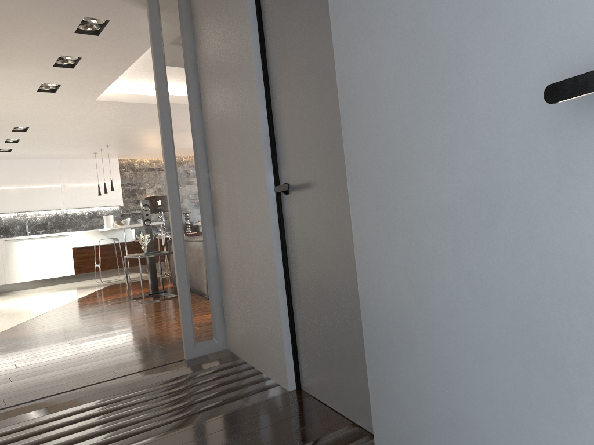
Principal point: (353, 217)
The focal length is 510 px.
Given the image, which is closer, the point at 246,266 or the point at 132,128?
the point at 246,266

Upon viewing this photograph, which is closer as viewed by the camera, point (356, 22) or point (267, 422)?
point (356, 22)

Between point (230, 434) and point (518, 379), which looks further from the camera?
point (230, 434)

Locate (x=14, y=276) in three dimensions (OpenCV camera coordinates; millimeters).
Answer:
(-6258, 1086, 9437)

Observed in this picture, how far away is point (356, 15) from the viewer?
126cm

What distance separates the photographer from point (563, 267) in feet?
2.63

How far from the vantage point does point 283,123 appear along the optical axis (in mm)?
2325

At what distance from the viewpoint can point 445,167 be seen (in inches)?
40.3

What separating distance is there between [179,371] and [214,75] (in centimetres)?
176

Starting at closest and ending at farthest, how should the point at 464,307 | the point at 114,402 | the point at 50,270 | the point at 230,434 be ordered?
the point at 464,307 < the point at 230,434 < the point at 114,402 < the point at 50,270

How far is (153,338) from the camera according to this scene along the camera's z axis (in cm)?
398

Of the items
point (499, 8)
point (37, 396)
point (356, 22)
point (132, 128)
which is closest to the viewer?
point (499, 8)

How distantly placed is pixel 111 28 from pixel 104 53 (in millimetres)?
642

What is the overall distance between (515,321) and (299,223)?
148cm

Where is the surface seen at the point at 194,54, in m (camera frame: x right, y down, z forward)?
(-1.05, -1.08, 3.38)

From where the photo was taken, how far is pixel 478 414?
39.7 inches

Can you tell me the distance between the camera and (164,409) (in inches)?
93.6

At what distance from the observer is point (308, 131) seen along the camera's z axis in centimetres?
211

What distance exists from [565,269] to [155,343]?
141 inches

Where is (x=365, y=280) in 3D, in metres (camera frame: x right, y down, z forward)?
(0.03, 0.17, 1.34)

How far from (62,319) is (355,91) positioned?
17.6 ft

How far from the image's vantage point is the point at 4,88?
5385 millimetres

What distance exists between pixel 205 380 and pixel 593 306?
2.42 metres
